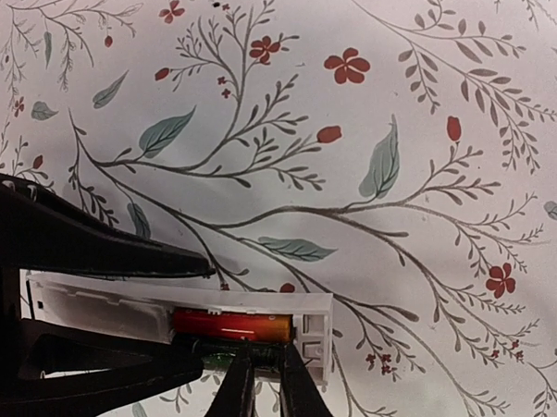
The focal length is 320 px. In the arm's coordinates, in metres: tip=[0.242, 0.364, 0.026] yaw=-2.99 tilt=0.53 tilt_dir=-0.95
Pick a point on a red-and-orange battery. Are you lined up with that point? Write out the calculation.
Red-and-orange battery: at (227, 325)
Going straight down, the gripper lands at: (266, 356)
Error right in the picture ~ -0.014 m
Error up in the picture ~ 0.010 m
Picture right, in the arm's axes = (cos(yaw), sin(yaw)) = (cos(-2.99), sin(-2.99)) = (-0.989, -0.151)
Picture up, in the arm's axes = (-sin(yaw), cos(yaw)) = (0.151, -0.989)
Move = error right * picture right + error up * picture up = -0.014 * (-0.989, -0.151) + 0.010 * (0.151, -0.989) = (0.015, -0.008) m
Target = tip + move = (0.242, 0.364) + (0.015, -0.008) = (0.257, 0.356) m
Distance to move = sqrt(0.015**2 + (-0.008)**2) = 0.017 m
Lined up (within 0.02 m)? 0.017 < 0.02, so yes
